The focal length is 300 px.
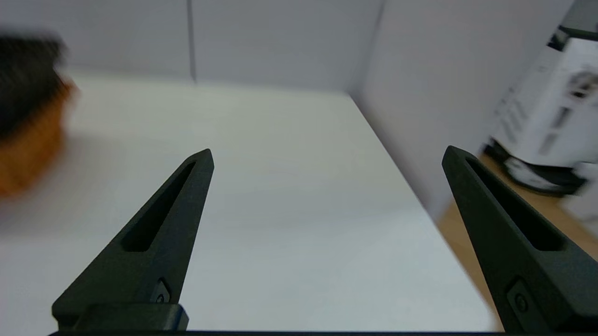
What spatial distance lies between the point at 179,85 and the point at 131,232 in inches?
27.09

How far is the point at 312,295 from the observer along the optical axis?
313 mm

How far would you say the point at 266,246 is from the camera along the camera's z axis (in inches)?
14.09

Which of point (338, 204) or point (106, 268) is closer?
point (106, 268)

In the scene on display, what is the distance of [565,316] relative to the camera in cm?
6.4

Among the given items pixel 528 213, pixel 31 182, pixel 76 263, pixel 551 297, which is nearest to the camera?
pixel 551 297

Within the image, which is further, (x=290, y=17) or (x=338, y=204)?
(x=290, y=17)

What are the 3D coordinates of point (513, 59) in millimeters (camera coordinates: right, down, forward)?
(252, -130, 353)

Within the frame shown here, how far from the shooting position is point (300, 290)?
317mm

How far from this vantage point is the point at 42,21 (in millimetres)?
603

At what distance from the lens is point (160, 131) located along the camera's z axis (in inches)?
20.98

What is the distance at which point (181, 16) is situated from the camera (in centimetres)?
62.3

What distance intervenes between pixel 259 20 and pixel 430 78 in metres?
0.377

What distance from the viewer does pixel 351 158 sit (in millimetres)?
539

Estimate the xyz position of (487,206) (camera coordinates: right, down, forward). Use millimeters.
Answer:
(59, 11, 93)

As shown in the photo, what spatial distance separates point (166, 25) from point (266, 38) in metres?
0.212

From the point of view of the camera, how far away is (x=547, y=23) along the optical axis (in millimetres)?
318

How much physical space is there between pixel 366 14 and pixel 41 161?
647 millimetres

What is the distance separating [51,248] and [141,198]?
106mm

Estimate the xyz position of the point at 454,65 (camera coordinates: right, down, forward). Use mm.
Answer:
(232, -156, 449)

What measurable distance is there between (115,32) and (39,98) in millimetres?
357

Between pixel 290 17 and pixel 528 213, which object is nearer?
pixel 528 213

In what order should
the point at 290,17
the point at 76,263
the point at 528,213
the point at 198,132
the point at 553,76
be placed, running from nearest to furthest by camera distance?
the point at 528,213 → the point at 76,263 → the point at 198,132 → the point at 290,17 → the point at 553,76
